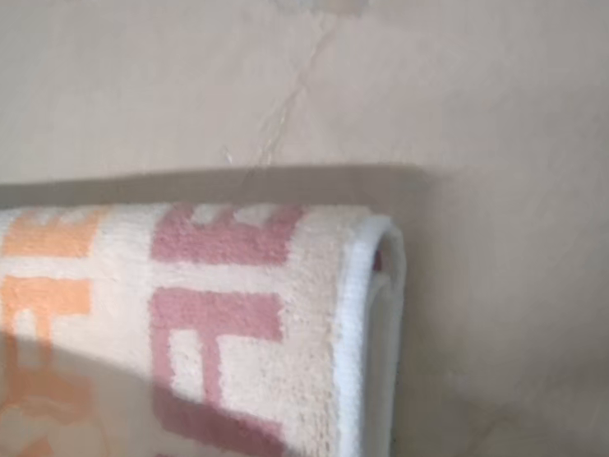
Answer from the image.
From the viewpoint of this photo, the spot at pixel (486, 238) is 13.0 centimeters away.
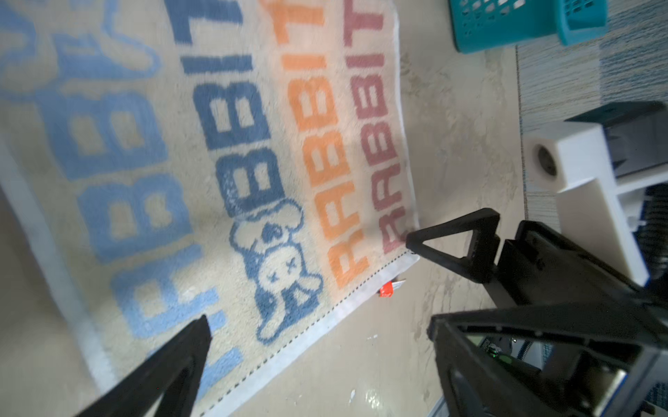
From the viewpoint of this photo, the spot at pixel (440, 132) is 29.6 centimeters away.
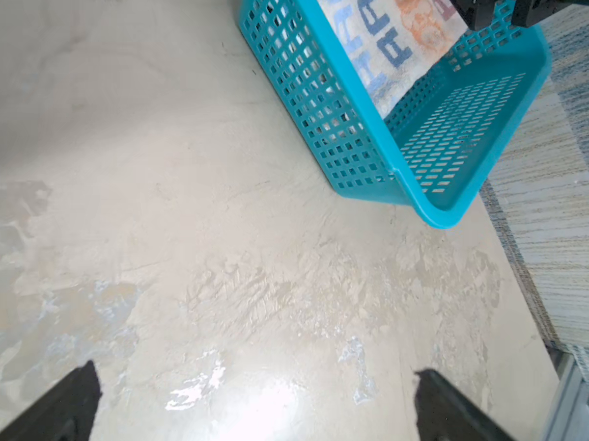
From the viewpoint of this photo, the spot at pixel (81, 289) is 20.0 centimeters away.
